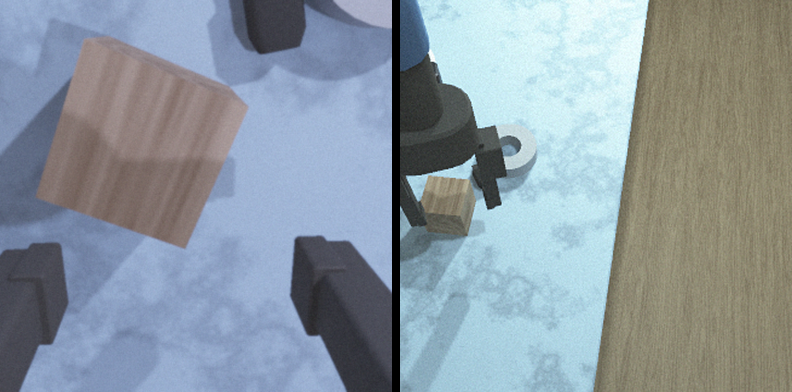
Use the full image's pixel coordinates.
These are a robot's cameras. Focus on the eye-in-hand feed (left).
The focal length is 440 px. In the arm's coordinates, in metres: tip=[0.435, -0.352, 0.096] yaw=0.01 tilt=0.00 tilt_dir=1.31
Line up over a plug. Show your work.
Plug: pixel (274, 24)
Where the gripper would land: (177, 194)
Offset right in the picture ≈ 0.033 m
Offset up in the picture ≈ 0.064 m
Picture right, in the arm's axes = (cos(yaw), sin(yaw)) = (cos(0.01), sin(0.01)) = (1.000, 0.010)
Picture up, in the arm's axes = (-sin(yaw), cos(yaw)) = (-0.010, 1.000)
Move = offset right × picture right + offset up × picture up = 0.033 × (1.000, 0.010) + 0.064 × (-0.010, 1.000) = (0.032, 0.064) m
Target = tip + move = (0.435, -0.352) + (0.032, 0.064) = (0.467, -0.288) m
Length of the move = √(0.032² + 0.064²) = 0.072 m
Lined up before the move (within 0.02 m)? 0.072 ≥ 0.02, so no
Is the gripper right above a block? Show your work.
Block: pixel (140, 140)
Where the gripper would land: (177, 194)
Offset right in the picture ≈ -0.011 m
Offset up in the picture ≈ 0.033 m
Picture right, in the arm's axes = (cos(yaw), sin(yaw)) = (cos(0.01), sin(0.01)) = (1.000, 0.010)
Picture up, in the arm's axes = (-sin(yaw), cos(yaw)) = (-0.010, 1.000)
Move = offset right × picture right + offset up × picture up = -0.011 × (1.000, 0.010) + 0.033 × (-0.010, 1.000) = (-0.011, 0.033) m
Target = tip + move = (0.435, -0.352) + (-0.011, 0.033) = (0.424, -0.319) m
Length of the move = √((-0.011)² + 0.033²) = 0.035 m
Lined up (within 0.02 m)? 0.035 ≥ 0.02, so no
